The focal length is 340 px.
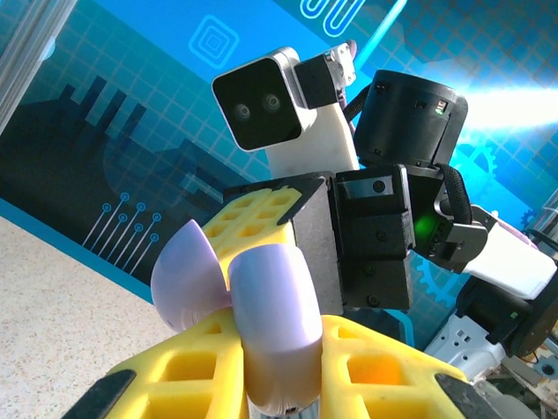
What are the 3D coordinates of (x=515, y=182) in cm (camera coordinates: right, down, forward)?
(50.6, -5.8, 72.7)

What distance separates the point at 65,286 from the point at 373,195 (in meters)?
0.57

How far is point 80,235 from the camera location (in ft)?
2.27

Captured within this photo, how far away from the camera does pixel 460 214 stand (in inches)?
9.80

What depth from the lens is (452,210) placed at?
0.829 feet

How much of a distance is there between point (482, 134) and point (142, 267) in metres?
0.76

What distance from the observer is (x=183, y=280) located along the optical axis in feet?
0.33

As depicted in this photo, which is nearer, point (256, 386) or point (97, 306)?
point (256, 386)

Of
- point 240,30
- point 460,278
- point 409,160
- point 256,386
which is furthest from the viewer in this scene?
point 460,278

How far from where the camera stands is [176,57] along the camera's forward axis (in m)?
0.64

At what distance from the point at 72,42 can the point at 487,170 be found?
0.85 metres

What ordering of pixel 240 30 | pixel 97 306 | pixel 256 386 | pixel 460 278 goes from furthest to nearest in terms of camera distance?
pixel 460 278, pixel 240 30, pixel 97 306, pixel 256 386

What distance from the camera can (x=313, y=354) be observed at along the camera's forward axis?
7.3 centimetres

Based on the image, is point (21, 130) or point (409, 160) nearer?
point (409, 160)

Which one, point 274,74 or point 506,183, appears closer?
point 274,74

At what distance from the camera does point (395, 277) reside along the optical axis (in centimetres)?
15.7

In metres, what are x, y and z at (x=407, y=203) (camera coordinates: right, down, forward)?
(0.062, -0.003, 0.164)

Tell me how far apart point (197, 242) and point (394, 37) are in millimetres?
687

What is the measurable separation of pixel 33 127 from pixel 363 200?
711 millimetres

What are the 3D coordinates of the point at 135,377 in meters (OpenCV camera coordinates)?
(-0.026, 0.030, 0.061)

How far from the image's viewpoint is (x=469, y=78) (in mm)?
674

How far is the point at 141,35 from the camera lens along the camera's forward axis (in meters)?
0.62

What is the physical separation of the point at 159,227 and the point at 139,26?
37.8 cm
